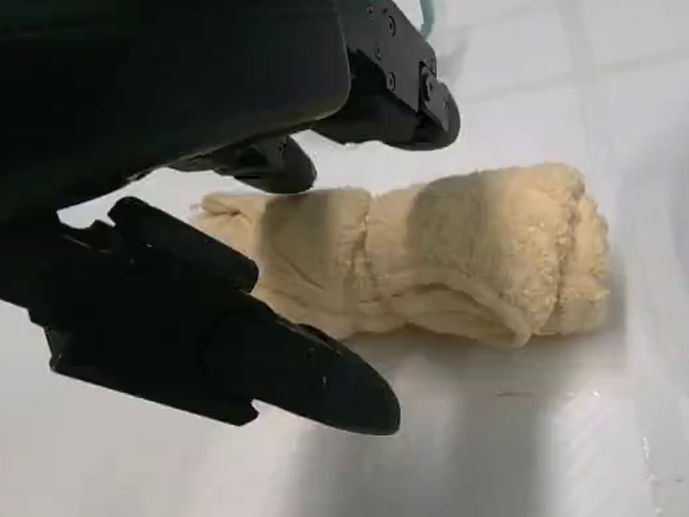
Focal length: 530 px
What depth would a depth sensor at the camera report for pixel <526, 32>? Reply in plain English.
The depth at pixel <526, 32> is 32.8 cm.

How far into the scene is the rolled towel at <431, 257>, counting from the camera? Reply in plain English.
Looking through the camera, the rolled towel at <431, 257> is about 17.1 cm away.

Judging from the image, how far is pixel <481, 126> from the rolled towel at <431, 257>? Reply in plain English.
distance from pixel <481, 126> to the rolled towel at <431, 257> is roughly 14.4 cm

By what amount is pixel <447, 42> deeper than pixel <446, 452>? Reply in plain English.
In this image, pixel <447, 42> is behind pixel <446, 452> by roughly 17.7 cm.

Tell me the distance from the camera to pixel <481, 126>. Reply in plain English.
The estimated depth of pixel <481, 126> from the camera is 28.6 cm.

How far from the camera would you say pixel <598, 265> is? Reply in plain English.
The camera sees pixel <598, 265> at a depth of 16.7 cm.

Depth ordering question: pixel <525, 98> in front of pixel <215, 508> relative to the camera? Yes or no?
No

Straight-line distance, pixel <525, 98> to pixel <215, 508>? Reply in plain English.
The direct distance between pixel <525, 98> and pixel <215, 508> works out to 25.2 cm.

